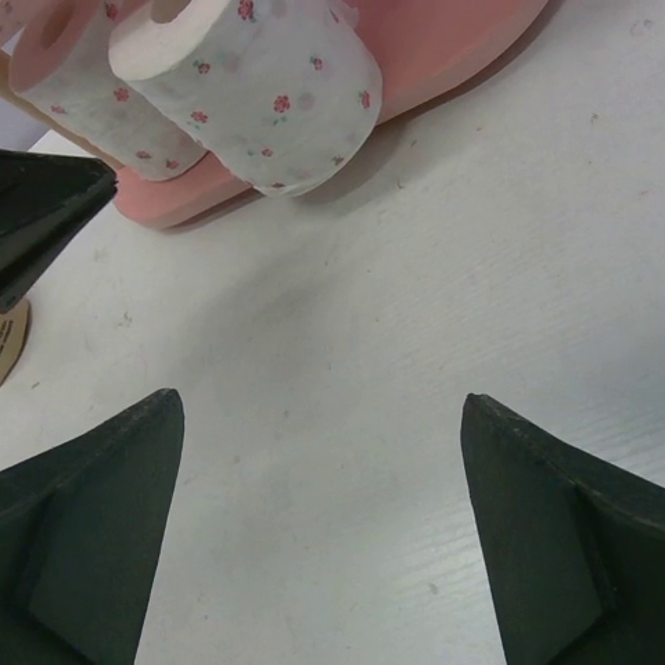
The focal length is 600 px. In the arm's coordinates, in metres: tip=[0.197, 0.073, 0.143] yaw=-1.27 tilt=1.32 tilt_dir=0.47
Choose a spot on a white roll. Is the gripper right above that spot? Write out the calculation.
White roll: at (256, 69)
Spot straight below the gripper: (517, 481)
Offset right in the image ≈ -0.071 m
Offset up in the image ≈ 0.193 m
Image right, in the arm's axes = (cos(yaw), sin(yaw)) = (cos(-1.27), sin(-1.27)) = (0.296, -0.955)
Image up, in the arm's axes = (-sin(yaw), cos(yaw)) = (0.955, 0.296)
Move = offset right * image right + offset up * image up = -0.071 * (0.296, -0.955) + 0.193 * (0.955, 0.296) = (0.163, 0.125) m
New position = tip + move = (0.197, 0.073) + (0.163, 0.125) = (0.360, 0.198) m
Length of the move = sqrt(0.163^2 + 0.125^2) = 0.205 m
Lined up (within 0.02 m)? 0.205 >= 0.02, so no
